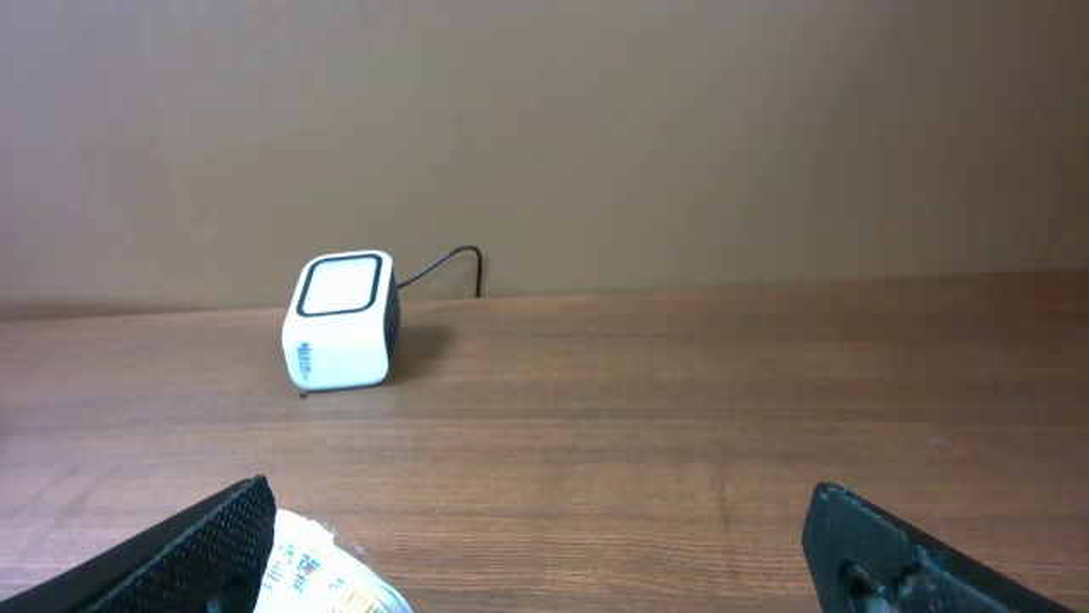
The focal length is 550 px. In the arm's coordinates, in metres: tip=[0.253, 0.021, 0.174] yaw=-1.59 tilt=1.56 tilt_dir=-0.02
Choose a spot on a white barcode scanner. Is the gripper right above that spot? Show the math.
White barcode scanner: at (342, 322)
Going straight down, the gripper lands: below the image
Gap right in the image ≈ -0.183 m
Gap up in the image ≈ 0.350 m
Image right, in the arm's axes = (cos(yaw), sin(yaw)) = (cos(-1.59), sin(-1.59)) = (-0.019, -1.000)
Image up, in the arm's axes = (-sin(yaw), cos(yaw)) = (1.000, -0.019)
Move = gap right × image right + gap up × image up = -0.183 × (-0.019, -1.000) + 0.350 × (1.000, -0.019) = (0.353, 0.176) m
Target = tip + move = (0.253, 0.021) + (0.353, 0.176) = (0.606, 0.197) m
Distance to move = √(0.353² + 0.176²) = 0.394 m
Lined up (within 0.02 m)? 0.394 ≥ 0.02, so no
